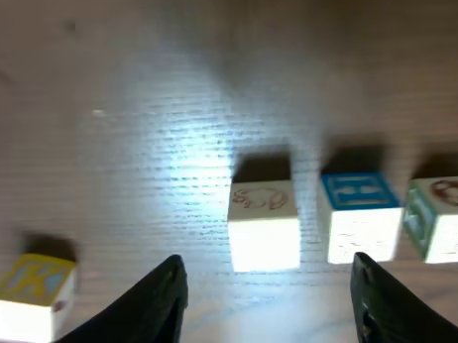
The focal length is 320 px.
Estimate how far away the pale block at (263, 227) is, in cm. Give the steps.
Actual size ≈ 4.1 cm
Endpoints: (261, 182), (266, 270)
Size in pixels = √((266 - 261)² + (270 - 182)²) = 88 px
Distance = focal length · actual size / size in pixels = 320 · 4.1 / 88 = 14.9 cm
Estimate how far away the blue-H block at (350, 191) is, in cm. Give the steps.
Actual size ≈ 2.9 cm
Endpoints: (328, 192), (390, 190)
Size in pixels = √((390 - 328)² + (192 - 190)²) = 62 px
Distance = focal length · actual size / size in pixels = 320 · 2.9 / 62 = 15.0 cm
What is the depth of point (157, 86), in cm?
13.8
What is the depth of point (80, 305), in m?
0.202
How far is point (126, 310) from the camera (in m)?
0.062
